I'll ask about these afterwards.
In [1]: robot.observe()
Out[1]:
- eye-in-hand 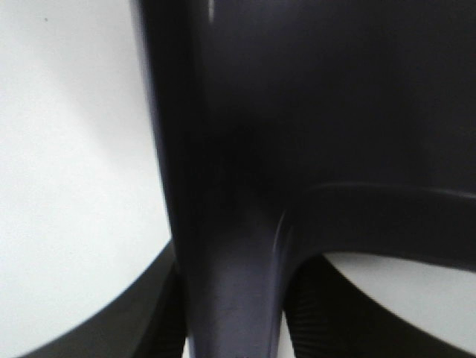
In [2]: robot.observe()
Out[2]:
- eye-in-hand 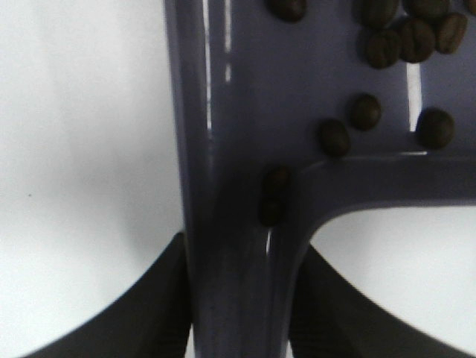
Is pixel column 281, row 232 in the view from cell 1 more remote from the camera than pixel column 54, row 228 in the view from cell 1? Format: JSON {"answer": false}
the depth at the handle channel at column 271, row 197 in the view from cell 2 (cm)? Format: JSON {"answer_cm": 12.9}
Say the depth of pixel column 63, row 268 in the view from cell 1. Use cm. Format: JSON {"answer_cm": 21.3}
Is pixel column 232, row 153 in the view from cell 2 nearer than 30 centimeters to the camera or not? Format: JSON {"answer": true}
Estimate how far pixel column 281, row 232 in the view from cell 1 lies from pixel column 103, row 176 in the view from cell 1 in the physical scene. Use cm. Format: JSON {"answer_cm": 7.4}
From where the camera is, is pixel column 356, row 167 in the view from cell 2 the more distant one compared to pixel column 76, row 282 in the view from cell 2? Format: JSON {"answer": false}
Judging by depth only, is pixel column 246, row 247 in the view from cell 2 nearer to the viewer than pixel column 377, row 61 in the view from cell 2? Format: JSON {"answer": false}
